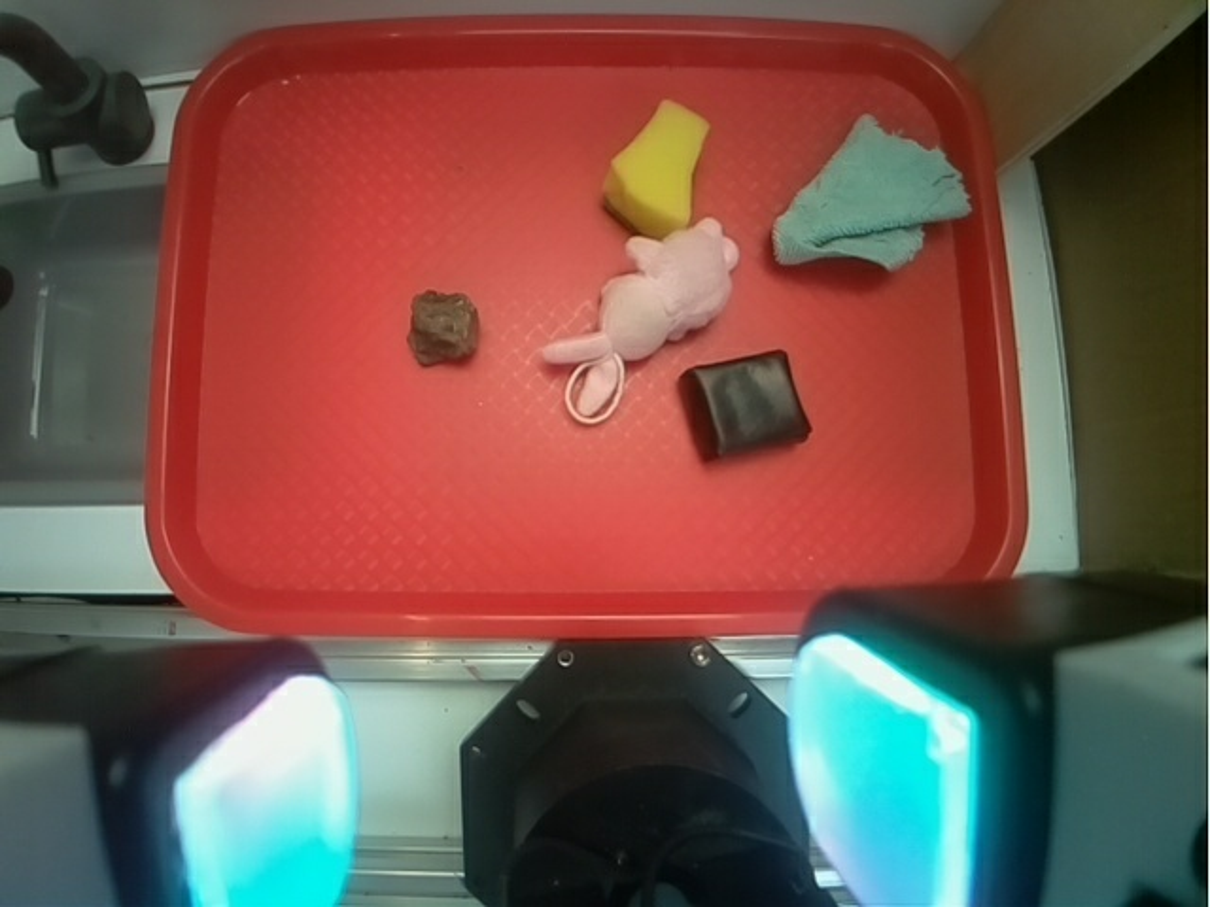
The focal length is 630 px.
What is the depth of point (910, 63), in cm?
30.4
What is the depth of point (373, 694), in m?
0.29
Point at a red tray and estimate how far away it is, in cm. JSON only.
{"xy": [343, 513], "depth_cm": 29.2}
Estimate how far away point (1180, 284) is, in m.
0.24
